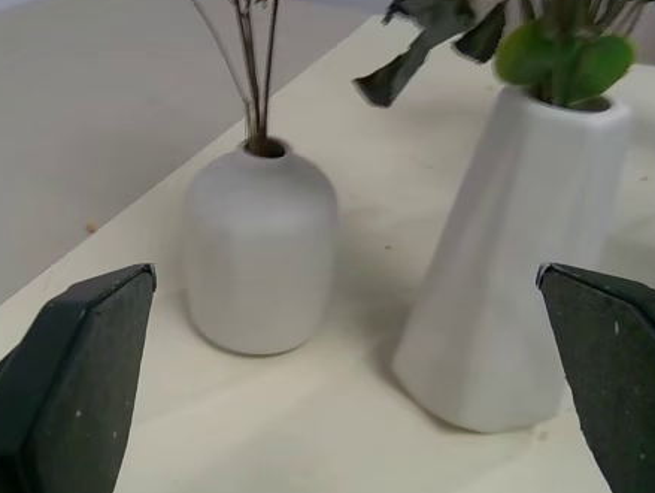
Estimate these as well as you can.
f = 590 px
I want the one farther from the camera, pixel (630, 320) or pixel (397, 359).
Pixel (397, 359)
what depth is the short round white vase seen at (261, 250) at
In cm, please.
About 25.2 centimeters
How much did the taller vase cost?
I can't tell from the photo.
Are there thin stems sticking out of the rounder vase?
Yes, there are.
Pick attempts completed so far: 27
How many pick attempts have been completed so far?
27 pick attempts
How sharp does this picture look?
The picture looks somewhat soft and grainy, without much fine detail.
